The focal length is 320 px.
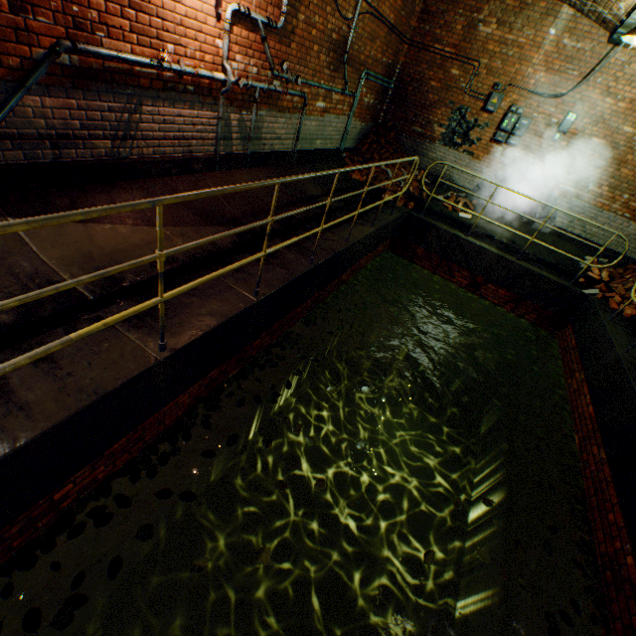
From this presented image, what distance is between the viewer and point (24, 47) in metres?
2.68

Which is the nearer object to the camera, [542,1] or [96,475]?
[96,475]

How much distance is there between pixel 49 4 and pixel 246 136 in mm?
2928

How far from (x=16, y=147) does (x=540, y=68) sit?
10.3m

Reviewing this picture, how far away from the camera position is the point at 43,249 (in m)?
2.94

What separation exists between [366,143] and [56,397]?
964 centimetres

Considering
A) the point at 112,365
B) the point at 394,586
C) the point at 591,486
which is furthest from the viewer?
the point at 394,586

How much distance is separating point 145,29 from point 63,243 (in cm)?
243

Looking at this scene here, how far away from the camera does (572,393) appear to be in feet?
19.3

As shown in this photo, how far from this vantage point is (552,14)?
7117 millimetres

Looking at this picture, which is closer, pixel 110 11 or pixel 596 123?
pixel 110 11

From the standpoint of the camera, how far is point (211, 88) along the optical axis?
435 centimetres

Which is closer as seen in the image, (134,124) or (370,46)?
(134,124)

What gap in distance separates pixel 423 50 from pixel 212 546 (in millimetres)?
12392

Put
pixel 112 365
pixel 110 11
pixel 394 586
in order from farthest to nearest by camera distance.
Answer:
1. pixel 394 586
2. pixel 110 11
3. pixel 112 365

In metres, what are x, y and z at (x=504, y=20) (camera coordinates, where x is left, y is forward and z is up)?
(-4.40, 7.51, 7.03)

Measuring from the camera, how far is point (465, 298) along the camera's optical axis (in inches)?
334

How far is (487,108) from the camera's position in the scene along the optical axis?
8195mm

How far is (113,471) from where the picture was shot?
9.71 ft

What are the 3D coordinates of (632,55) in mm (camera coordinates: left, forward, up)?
(-6738, 6812, 5631)

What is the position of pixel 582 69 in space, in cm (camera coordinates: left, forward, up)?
(-603, 724, 567)

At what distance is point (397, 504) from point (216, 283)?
6.68 meters

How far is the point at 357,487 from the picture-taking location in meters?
7.54
